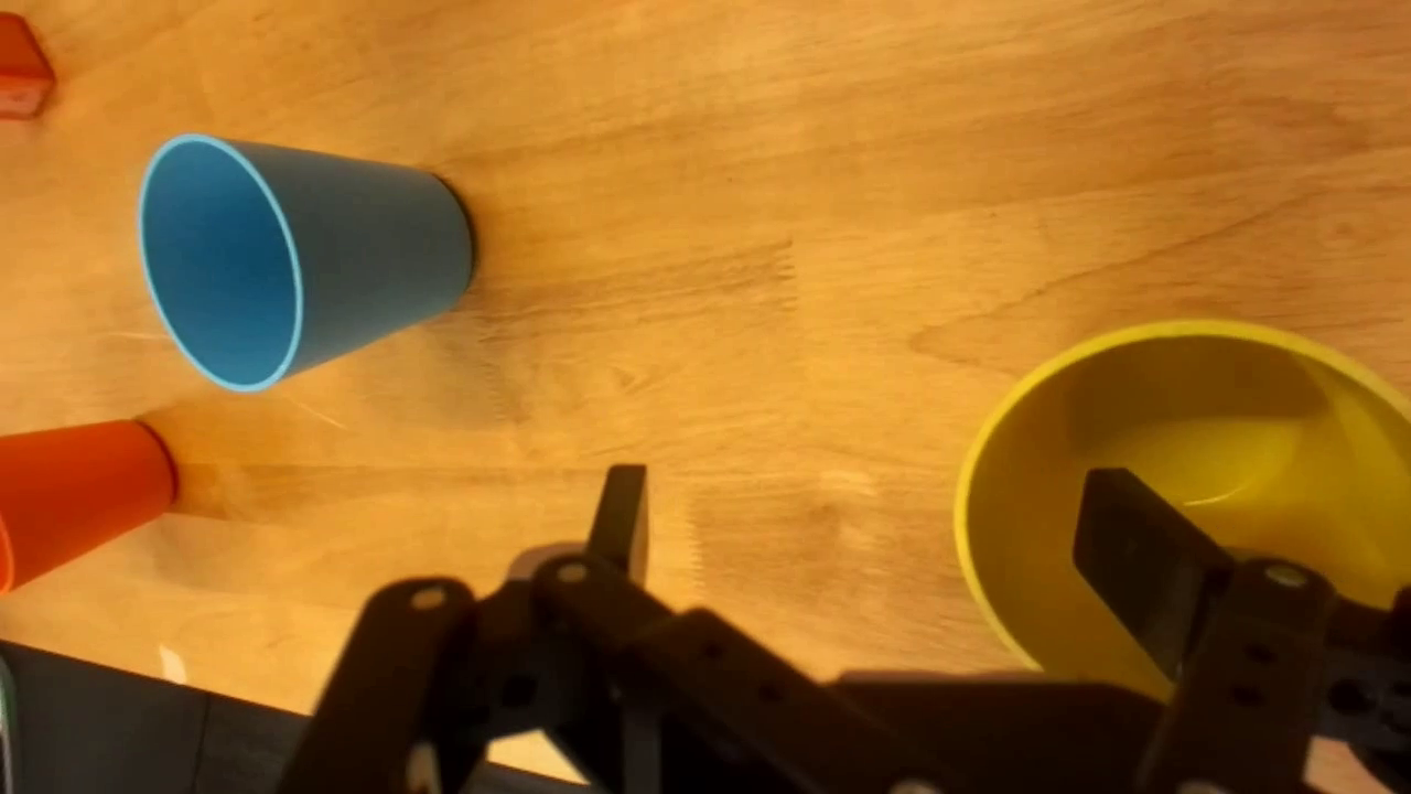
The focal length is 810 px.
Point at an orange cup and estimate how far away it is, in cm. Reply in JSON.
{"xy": [88, 491], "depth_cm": 40.4}
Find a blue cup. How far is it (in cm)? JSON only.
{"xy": [370, 248], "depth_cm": 25.4}
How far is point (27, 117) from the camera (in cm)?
41.5
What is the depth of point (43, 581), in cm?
56.3
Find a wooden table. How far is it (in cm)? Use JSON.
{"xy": [684, 165], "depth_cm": 25.7}
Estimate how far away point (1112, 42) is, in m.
0.195
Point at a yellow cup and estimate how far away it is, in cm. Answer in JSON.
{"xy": [1195, 412], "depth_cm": 20.5}
